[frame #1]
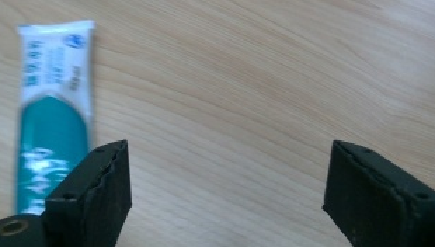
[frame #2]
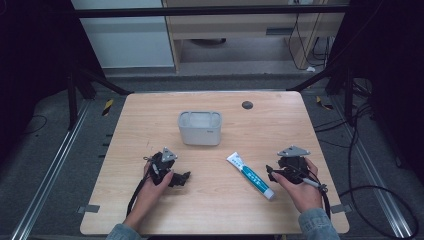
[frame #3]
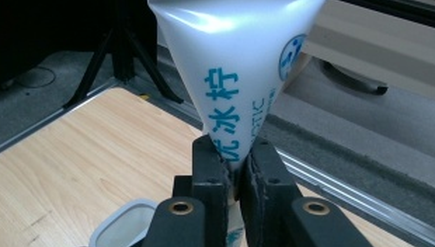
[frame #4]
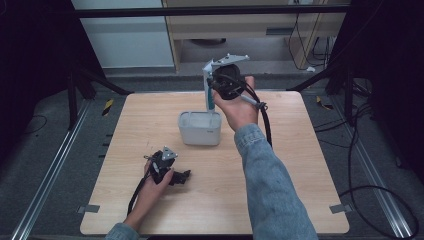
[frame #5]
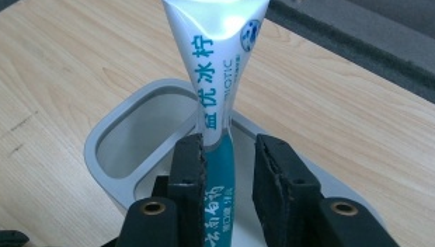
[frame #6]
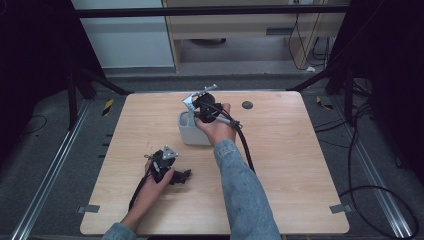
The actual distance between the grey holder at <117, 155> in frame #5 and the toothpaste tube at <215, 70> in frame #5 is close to 11.1cm.
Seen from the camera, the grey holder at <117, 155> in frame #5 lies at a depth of 17.7cm.
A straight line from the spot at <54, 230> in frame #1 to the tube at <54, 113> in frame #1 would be 10.5cm long.
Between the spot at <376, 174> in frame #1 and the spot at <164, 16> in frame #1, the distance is 19.0cm.
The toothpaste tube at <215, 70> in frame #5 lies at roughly 9.0cm from the camera.
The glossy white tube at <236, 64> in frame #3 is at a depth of 7.2cm.
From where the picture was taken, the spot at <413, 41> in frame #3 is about 113.7cm away.
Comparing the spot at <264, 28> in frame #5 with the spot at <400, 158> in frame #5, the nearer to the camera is the spot at <400, 158> in frame #5.
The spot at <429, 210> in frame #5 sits 27.2cm from the camera.
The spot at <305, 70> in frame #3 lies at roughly 188.6cm from the camera.
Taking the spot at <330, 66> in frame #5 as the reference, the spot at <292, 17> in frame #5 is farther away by 97.1cm.
